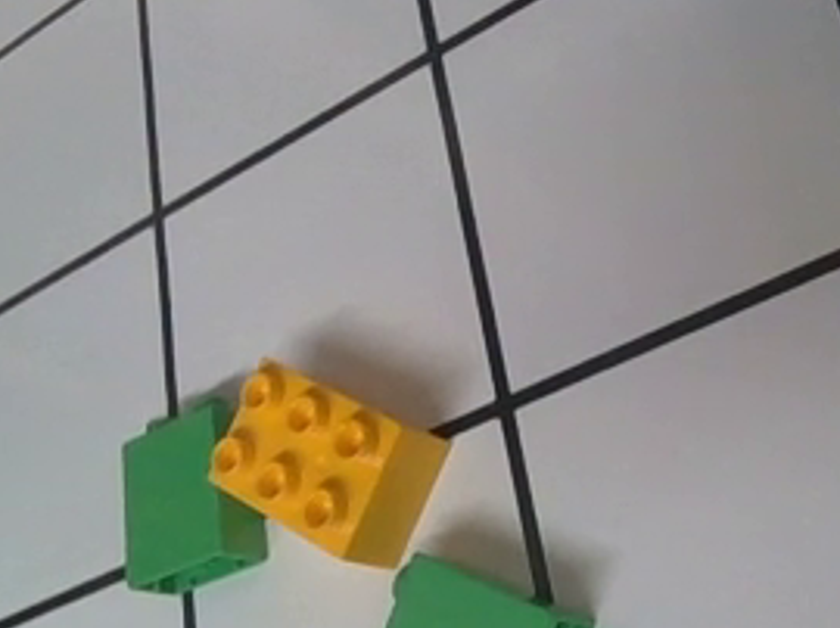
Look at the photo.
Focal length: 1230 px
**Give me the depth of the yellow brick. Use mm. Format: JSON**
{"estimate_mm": 270}

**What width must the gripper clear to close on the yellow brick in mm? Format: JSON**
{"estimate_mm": 31}

